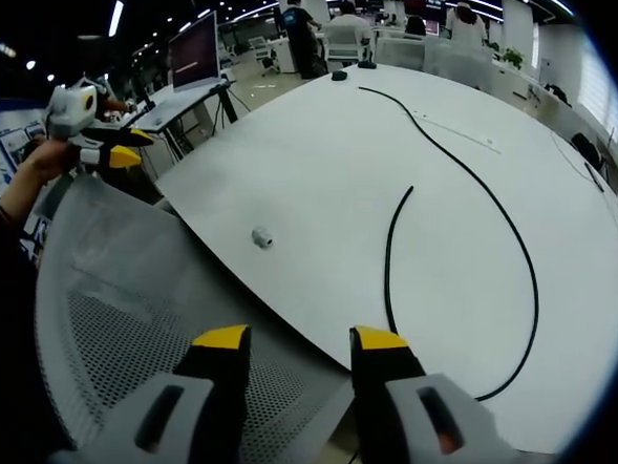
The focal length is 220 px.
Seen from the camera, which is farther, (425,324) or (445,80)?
(445,80)

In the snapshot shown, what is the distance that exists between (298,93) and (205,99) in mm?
342

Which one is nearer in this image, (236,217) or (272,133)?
(236,217)

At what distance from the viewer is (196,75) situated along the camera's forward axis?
519mm

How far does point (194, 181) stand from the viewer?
0.463 metres

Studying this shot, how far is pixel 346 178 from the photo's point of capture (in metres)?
0.375

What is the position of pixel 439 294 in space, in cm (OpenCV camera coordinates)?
(16.2, 7.7, 23.5)

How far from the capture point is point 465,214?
291 mm

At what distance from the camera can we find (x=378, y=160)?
0.394 m

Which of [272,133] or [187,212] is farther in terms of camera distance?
[272,133]

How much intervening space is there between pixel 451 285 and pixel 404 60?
131.0cm

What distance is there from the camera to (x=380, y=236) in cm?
29.8

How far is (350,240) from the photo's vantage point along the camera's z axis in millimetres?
303

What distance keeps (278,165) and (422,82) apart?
0.742m

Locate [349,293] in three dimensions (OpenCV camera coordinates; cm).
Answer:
(5.0, 7.4, 26.0)

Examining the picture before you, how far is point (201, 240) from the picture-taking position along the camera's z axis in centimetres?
35.2

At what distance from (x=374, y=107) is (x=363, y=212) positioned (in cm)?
39.4

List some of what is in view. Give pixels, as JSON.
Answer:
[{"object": "small grey cable gland", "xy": [261, 236]}]
